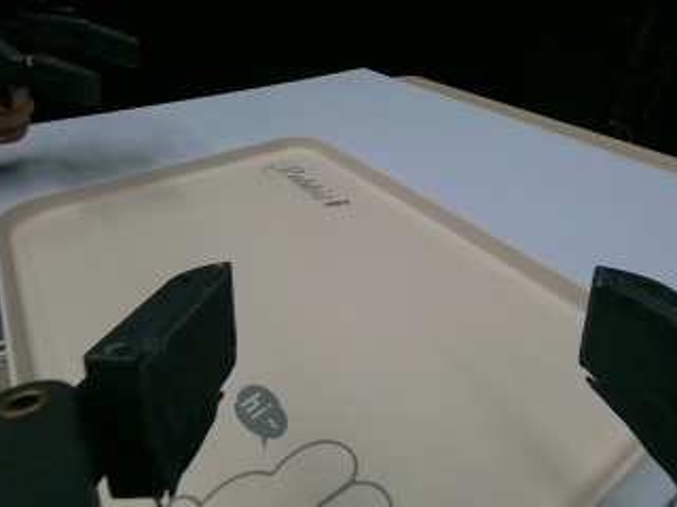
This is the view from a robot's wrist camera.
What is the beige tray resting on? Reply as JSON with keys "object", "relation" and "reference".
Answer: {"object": "beige tray", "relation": "on", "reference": "white surface"}
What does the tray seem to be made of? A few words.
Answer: Smooth, hard plastic
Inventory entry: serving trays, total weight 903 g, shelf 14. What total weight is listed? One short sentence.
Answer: The listed total weight is 903 g.
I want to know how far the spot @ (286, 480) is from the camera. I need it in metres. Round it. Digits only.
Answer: 0.18
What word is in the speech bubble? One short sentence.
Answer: The speech bubble says "hi~".
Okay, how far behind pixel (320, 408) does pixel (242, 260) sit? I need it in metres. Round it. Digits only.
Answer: 0.10
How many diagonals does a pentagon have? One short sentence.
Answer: A pentagon has five diagonals.
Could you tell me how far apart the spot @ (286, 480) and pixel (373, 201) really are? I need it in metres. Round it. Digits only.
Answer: 0.23
